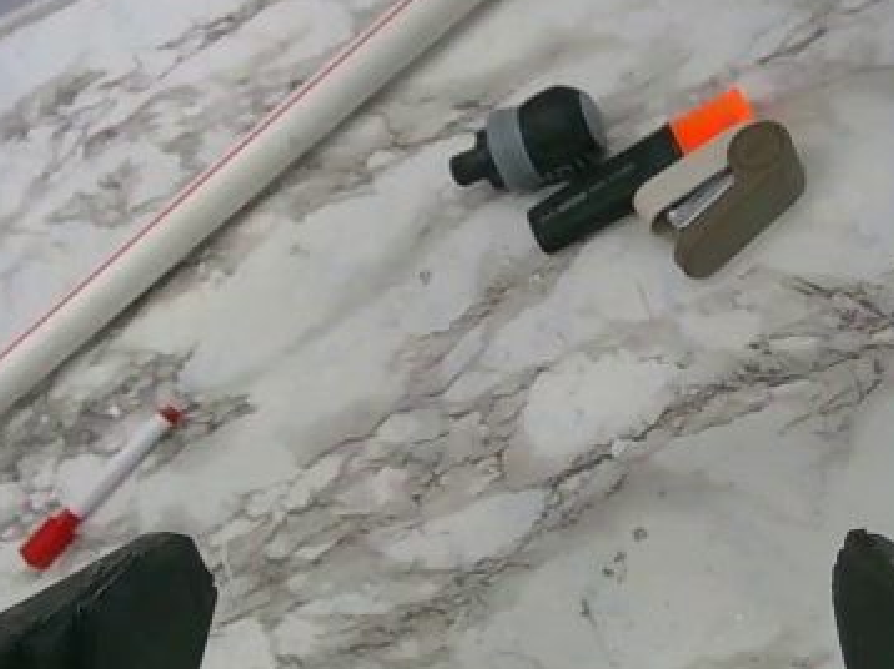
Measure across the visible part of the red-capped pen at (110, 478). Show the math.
Actual span ≈ 10.5 cm
Opposite edges: (26, 563), (178, 411)
Apparent span = √((178 − 26)² + (563 − 411)²) = 215 px
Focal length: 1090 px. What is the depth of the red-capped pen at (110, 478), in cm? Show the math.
Distance from the camera = focal length × actual span / apparent span = 1090 × 10.5 / 215 = 53.2 cm
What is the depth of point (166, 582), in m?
0.134
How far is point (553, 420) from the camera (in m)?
0.452
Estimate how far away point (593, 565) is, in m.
0.424
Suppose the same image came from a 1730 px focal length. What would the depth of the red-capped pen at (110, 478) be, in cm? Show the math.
Distance from the camera = focal length × actual span / apparent span = 1730 × 10.5 / 215 = 84.5 cm
